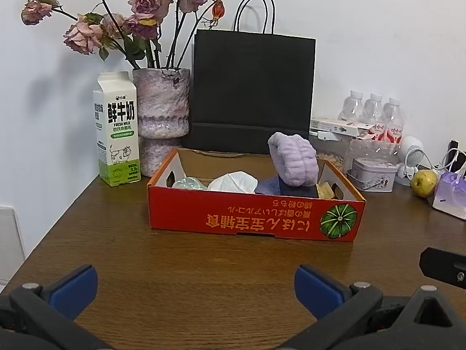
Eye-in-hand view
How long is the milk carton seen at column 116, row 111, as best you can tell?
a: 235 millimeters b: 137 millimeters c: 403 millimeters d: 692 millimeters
a: 235 millimeters

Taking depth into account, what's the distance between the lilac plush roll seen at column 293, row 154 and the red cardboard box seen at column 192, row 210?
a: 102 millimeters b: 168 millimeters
b: 168 millimeters

